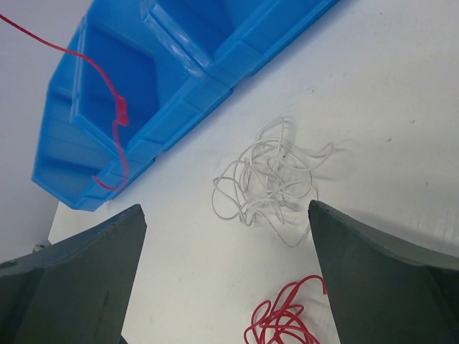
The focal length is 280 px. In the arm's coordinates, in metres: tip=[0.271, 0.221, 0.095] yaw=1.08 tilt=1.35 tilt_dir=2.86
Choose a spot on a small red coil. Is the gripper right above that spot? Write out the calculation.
Small red coil: at (273, 319)
Going straight down, the gripper lands at: (308, 230)
Gap right in the picture ≈ -0.026 m
Gap up in the picture ≈ -0.060 m
Picture right, in the arm's axes = (cos(yaw), sin(yaw)) = (cos(1.08), sin(1.08)) = (0.471, 0.882)
Picture up, in the arm's axes = (-sin(yaw), cos(yaw)) = (-0.882, 0.471)
Move = gap right × picture right + gap up × picture up = -0.026 × (0.471, 0.882) + (-0.060) × (-0.882, 0.471) = (0.041, -0.051) m
New position = tip + move = (0.271, 0.221) + (0.041, -0.051) = (0.312, 0.170) m
Distance to move = √(0.041² + (-0.051)²) = 0.065 m
Lined up (within 0.02 m)? 0.065 ≥ 0.02, so no
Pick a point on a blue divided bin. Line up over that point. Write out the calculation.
Blue divided bin: at (232, 37)
Going straight down, the gripper lands at: (308, 230)
Gap right in the picture ≈ -0.018 m
Gap up in the picture ≈ 0.157 m
Picture right, in the arm's axes = (cos(yaw), sin(yaw)) = (cos(1.08), sin(1.08)) = (0.471, 0.882)
Picture up, in the arm's axes = (-sin(yaw), cos(yaw)) = (-0.882, 0.471)
Move = gap right × picture right + gap up × picture up = -0.018 × (0.471, 0.882) + 0.157 × (-0.882, 0.471) = (-0.147, 0.058) m
New position = tip + move = (0.271, 0.221) + (-0.147, 0.058) = (0.124, 0.279) m
Distance to move = √((-0.147)² + 0.058²) = 0.158 m
Lined up before moving (within 0.02 m)? 0.158 ≥ 0.02, so no
